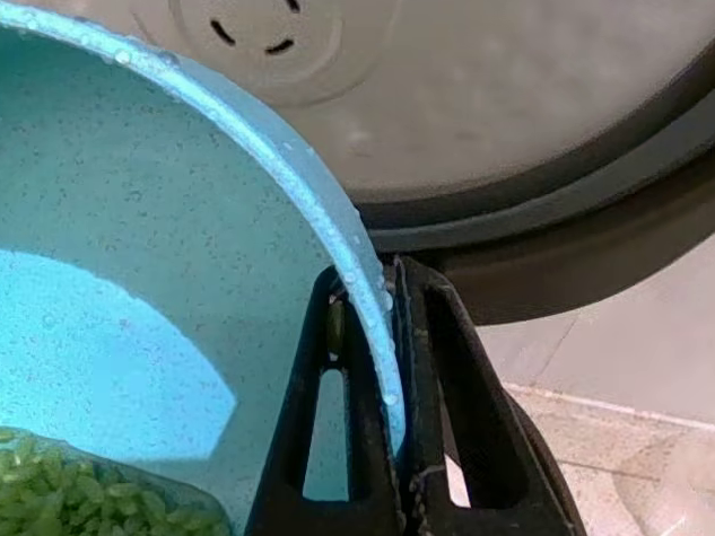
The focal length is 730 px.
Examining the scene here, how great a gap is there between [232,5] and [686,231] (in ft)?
0.465

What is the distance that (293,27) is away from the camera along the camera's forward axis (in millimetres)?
199

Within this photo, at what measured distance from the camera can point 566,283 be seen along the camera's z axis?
0.237 meters

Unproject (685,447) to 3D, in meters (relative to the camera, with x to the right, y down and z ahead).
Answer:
(0.196, 0.108, 0.443)

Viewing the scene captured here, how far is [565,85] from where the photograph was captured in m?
0.195

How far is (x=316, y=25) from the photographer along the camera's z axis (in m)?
0.197

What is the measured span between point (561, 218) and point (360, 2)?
0.288ft

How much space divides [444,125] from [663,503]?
1.116 feet

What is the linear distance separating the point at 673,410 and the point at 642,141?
27.9 cm

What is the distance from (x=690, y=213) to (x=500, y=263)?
56 millimetres

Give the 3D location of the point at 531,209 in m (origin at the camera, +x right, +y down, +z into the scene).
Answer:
(0.052, -0.017, 0.226)

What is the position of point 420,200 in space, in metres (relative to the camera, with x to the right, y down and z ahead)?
(0.020, -0.021, 0.237)

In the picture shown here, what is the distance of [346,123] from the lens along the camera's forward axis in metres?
0.220

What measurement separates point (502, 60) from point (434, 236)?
0.064 metres

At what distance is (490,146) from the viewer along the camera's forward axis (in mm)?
216

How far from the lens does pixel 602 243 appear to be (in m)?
0.224

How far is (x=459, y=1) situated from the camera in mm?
182

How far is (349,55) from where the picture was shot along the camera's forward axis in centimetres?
20.2
